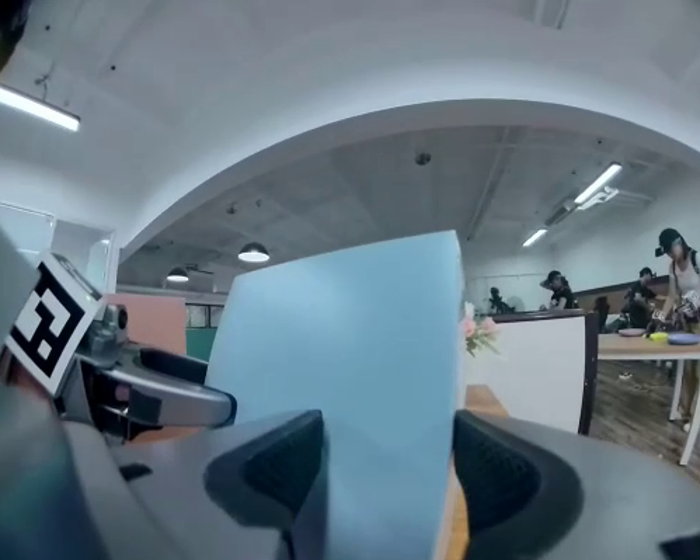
Is the surface at column 505, row 134 more distant from the camera than 400 cm?
[A] Yes
[B] No
B

Along the viewing direction, how far away is the surface at column 488, row 355?
[A] 63.0 cm
[B] 115.6 cm
A

Next: the surface at column 490, row 139 or the surface at column 427, row 424, which is closer to the camera?
[A] the surface at column 427, row 424
[B] the surface at column 490, row 139
A

how far is the surface at column 284, row 395 from the surface at column 488, row 355 in real life
[A] 76.9 cm
[B] 169.0 cm
A

I'd like the distance from the camera to the surface at column 263, row 382.
[A] 6.1 cm
[B] 13.2 cm
[C] 2.8 cm
B

What's the camera's distance to the surface at column 307, row 442?
[A] 4.9 cm
[B] 7.3 cm
[C] 3.3 cm
[D] 10.9 cm
B

What distance separates the surface at column 284, row 395 from the camera?
[A] 6.2 cm
[B] 25.0 cm
[C] 50.4 cm
[D] 12.4 cm
D

